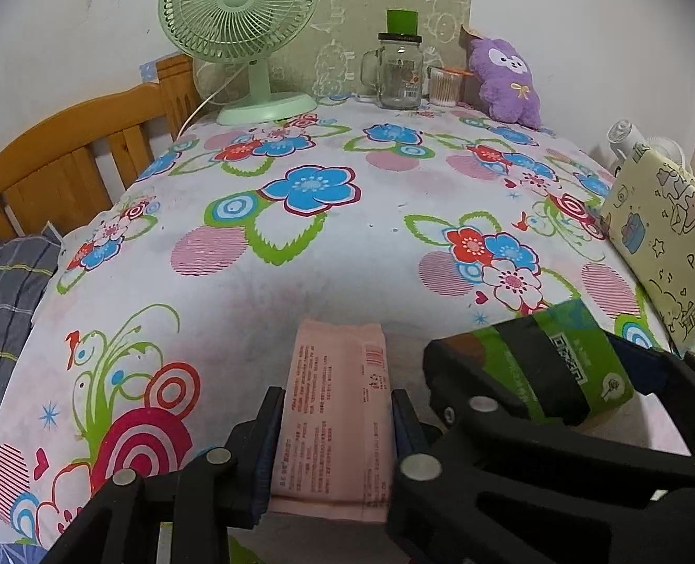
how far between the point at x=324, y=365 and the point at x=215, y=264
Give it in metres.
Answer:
Around 0.115 m.
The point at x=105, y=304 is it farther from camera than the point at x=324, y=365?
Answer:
yes
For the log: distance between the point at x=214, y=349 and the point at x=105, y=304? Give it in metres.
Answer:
My estimate is 0.101 m.
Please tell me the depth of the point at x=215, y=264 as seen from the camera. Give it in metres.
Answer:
The camera is 0.195 m from the point at x=215, y=264.
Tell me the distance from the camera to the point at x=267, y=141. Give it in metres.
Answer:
That's 0.373 m.
